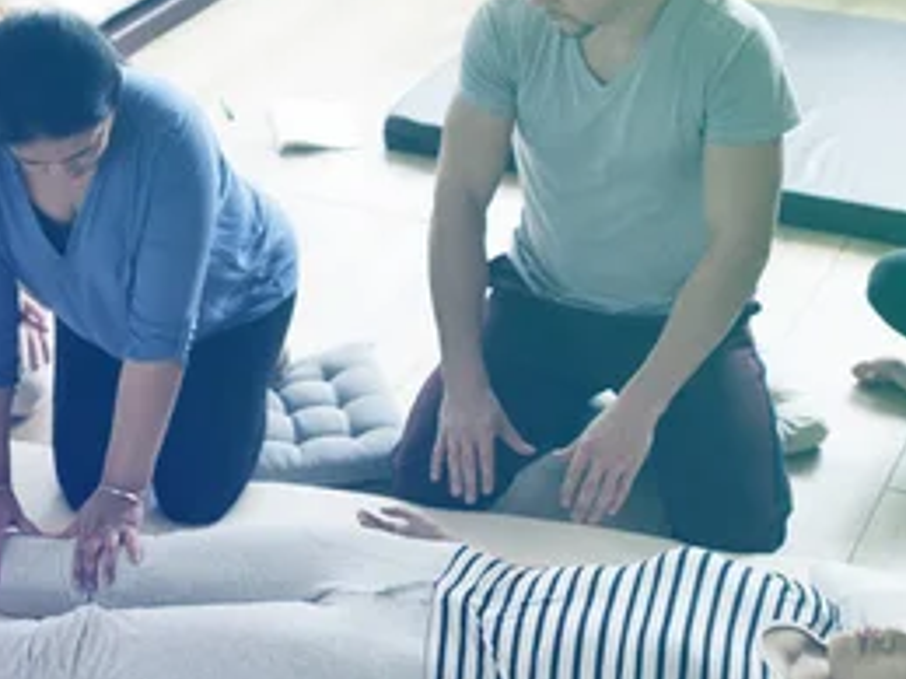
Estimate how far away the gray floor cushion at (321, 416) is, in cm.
267.4
